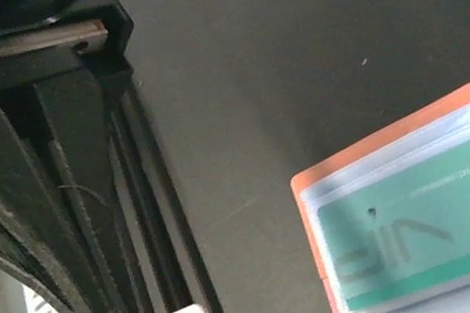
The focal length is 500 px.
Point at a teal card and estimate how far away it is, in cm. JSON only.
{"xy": [446, 219], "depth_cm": 21.4}
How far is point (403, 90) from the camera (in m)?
0.25
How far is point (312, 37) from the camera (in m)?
0.30
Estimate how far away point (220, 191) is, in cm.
30.7
